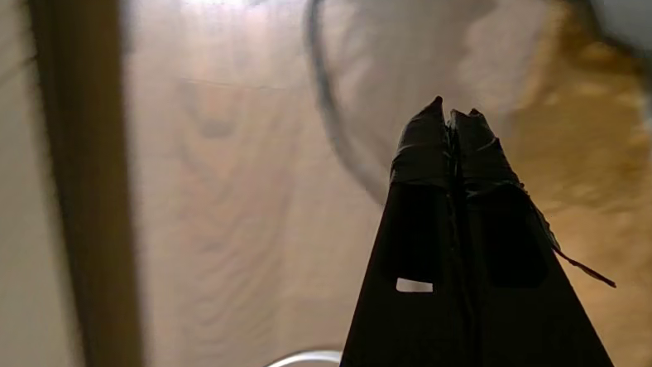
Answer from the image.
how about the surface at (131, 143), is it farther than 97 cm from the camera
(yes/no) no
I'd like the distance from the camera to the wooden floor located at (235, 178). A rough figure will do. roughly 62 cm
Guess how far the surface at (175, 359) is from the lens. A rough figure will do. roughly 79 cm
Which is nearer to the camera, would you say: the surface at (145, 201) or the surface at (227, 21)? the surface at (227, 21)
